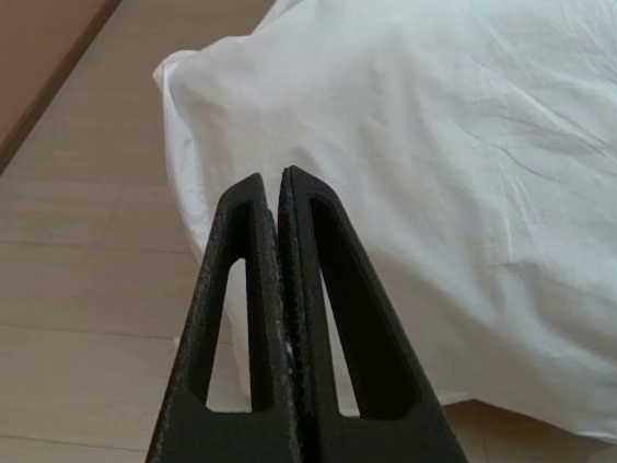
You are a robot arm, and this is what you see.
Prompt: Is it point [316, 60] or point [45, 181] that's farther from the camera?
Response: Point [45, 181], I'd say.

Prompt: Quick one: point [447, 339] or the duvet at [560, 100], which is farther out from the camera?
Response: Point [447, 339] lies farther out.

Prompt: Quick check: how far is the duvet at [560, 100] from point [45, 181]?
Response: They're about 1.028 m apart.

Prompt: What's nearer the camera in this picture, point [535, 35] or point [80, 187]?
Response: The nearer one is point [535, 35].

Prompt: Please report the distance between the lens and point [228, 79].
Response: I'd say 0.677 m.

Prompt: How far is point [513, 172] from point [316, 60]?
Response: They're about 0.201 m apart.

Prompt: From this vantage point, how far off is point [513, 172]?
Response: Looks like 0.659 m.

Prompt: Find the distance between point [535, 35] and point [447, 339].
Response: 0.302 m or so.

